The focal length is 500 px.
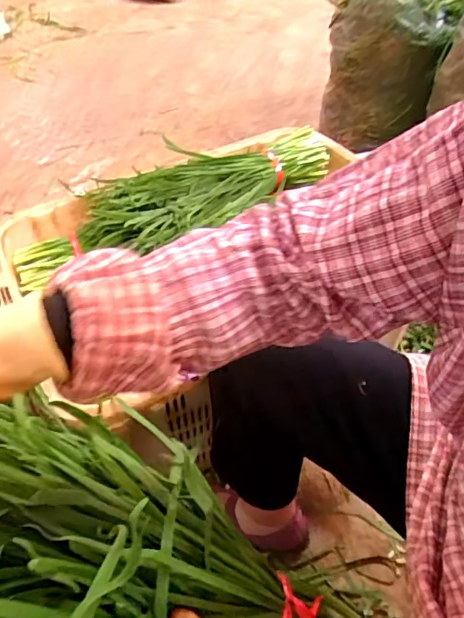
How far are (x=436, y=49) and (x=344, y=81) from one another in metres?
0.23

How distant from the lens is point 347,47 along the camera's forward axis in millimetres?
1274

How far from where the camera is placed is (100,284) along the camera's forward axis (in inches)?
12.61

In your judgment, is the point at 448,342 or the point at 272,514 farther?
the point at 272,514

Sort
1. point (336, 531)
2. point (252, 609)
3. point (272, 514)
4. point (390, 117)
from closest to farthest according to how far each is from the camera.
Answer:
1. point (252, 609)
2. point (272, 514)
3. point (336, 531)
4. point (390, 117)

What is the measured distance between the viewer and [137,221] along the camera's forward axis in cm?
80.5

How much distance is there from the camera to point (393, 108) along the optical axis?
132.4 centimetres

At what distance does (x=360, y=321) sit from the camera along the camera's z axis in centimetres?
35.6

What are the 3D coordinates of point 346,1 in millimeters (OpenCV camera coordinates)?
(285, -769, 1253)

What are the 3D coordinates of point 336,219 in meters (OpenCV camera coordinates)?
(0.067, -0.057, 0.322)

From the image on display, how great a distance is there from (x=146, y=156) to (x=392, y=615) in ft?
4.25

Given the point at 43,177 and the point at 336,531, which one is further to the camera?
the point at 43,177

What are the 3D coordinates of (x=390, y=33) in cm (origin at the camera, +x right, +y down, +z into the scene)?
(38.4, -67.0, 122.3)

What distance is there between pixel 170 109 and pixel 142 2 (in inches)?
42.31

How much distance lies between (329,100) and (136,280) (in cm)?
125.4

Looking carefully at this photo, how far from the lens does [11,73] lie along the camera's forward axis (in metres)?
1.98

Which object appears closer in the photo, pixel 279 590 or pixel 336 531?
pixel 279 590

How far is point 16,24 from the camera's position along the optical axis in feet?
7.60

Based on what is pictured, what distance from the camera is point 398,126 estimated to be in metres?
1.36

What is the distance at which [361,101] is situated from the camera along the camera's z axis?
1329 mm

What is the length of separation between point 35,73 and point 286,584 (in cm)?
209.9

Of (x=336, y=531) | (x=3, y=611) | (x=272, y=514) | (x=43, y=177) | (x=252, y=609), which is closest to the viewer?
(x=3, y=611)

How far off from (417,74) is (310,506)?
1.06 metres
